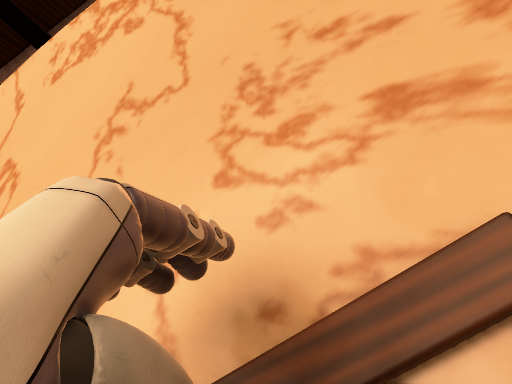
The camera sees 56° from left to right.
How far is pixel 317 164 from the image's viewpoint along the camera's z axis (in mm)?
263

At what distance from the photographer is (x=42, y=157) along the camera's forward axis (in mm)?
435

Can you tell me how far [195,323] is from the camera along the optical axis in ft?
0.829

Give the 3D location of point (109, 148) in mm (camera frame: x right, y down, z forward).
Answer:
(-117, -35, 383)

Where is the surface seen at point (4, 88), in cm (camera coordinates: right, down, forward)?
(-30.1, -12.4, 57.4)

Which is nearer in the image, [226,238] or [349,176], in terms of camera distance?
[226,238]

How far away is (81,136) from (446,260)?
33.0cm

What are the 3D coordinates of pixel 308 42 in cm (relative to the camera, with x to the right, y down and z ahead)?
(3.5, -9.9, 31.8)

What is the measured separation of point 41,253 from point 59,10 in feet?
10.225

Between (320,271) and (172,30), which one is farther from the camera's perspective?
(172,30)

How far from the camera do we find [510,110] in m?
0.219

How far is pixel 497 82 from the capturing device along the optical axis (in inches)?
9.04

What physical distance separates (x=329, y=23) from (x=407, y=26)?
5.7 centimetres

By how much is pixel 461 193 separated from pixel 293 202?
0.085 m

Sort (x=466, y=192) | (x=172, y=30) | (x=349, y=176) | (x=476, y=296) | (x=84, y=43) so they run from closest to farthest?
1. (x=476, y=296)
2. (x=466, y=192)
3. (x=349, y=176)
4. (x=172, y=30)
5. (x=84, y=43)

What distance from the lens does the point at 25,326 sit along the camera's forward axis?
81 millimetres

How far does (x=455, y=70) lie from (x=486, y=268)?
11.3 centimetres

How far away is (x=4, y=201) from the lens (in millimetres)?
432

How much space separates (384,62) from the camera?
27.4 cm

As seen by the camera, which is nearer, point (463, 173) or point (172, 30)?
point (463, 173)

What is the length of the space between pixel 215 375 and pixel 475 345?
0.118m

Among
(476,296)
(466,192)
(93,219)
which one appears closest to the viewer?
(93,219)

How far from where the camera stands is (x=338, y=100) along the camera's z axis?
278 millimetres
